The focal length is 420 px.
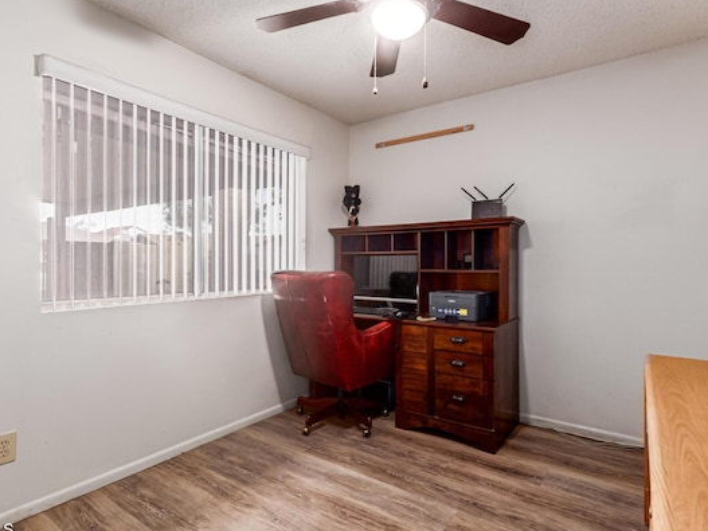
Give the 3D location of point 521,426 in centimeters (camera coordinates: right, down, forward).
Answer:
(119, 114, 297)

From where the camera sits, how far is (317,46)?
251 centimetres

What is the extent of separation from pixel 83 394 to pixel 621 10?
332cm

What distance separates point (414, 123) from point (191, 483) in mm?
3030

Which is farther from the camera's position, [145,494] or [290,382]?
[290,382]

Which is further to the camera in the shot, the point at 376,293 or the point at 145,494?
the point at 376,293

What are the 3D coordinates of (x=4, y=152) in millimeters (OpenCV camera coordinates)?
(-1509, -487, 1787)

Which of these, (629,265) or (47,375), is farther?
(629,265)

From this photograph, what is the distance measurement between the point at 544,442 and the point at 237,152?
2.79 metres

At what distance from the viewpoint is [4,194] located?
179 cm

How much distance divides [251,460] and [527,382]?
1958mm

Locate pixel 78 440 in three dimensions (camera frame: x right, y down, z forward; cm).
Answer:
(-136, 86, 203)

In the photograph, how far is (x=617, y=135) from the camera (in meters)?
2.70

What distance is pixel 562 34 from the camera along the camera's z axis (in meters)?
2.38

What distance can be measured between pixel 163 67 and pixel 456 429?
281 cm

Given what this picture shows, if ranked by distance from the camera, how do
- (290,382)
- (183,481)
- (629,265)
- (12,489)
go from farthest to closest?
1. (290,382)
2. (629,265)
3. (183,481)
4. (12,489)

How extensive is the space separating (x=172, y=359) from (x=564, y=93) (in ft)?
10.1

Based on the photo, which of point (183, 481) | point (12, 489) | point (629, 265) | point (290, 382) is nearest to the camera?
point (12, 489)

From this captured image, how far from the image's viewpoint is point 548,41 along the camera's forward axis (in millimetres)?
2456

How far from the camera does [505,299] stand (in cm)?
282

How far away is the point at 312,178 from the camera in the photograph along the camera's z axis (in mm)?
3514

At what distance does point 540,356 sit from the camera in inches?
117

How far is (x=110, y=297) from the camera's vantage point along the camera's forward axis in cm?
219
